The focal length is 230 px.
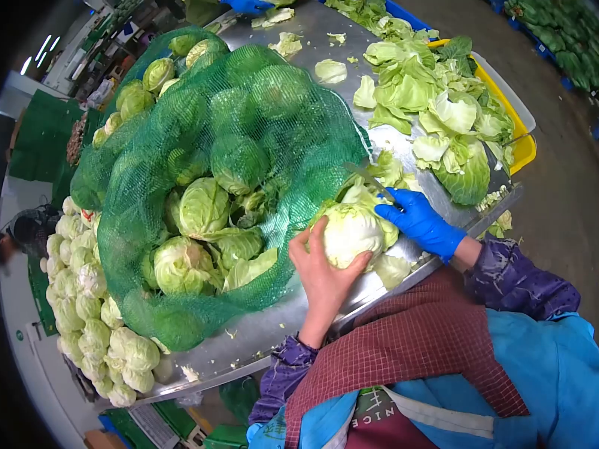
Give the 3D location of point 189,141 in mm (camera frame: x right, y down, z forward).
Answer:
(-215, -158, 392)

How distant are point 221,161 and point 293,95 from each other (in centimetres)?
18.6

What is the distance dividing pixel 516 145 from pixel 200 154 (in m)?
1.007

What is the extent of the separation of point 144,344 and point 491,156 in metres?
1.020

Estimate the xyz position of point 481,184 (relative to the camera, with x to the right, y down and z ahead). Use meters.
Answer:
(0.350, -0.081, 0.343)

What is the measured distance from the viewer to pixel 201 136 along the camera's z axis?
40.2cm

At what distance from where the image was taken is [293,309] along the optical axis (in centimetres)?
45.5

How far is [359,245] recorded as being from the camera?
0.323 meters

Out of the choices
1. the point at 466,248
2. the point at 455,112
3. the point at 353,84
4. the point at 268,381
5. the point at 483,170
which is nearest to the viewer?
the point at 466,248

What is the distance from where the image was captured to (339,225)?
1.104 feet

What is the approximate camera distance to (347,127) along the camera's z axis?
0.381 meters

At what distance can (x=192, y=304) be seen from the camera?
1.204ft

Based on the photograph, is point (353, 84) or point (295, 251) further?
point (353, 84)

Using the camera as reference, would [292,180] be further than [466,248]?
Yes

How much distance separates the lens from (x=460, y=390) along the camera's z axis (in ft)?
0.370

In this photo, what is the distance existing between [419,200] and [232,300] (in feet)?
1.183

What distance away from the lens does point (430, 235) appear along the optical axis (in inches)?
10.99

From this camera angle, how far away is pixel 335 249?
33.4 centimetres

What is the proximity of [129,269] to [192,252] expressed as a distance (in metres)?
0.146

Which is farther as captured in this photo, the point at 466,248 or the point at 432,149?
the point at 432,149

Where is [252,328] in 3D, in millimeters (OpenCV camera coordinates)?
(-109, 232, 476)

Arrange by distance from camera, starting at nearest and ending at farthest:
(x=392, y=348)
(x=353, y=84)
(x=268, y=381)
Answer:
(x=392, y=348) → (x=268, y=381) → (x=353, y=84)

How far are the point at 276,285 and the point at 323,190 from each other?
193 mm
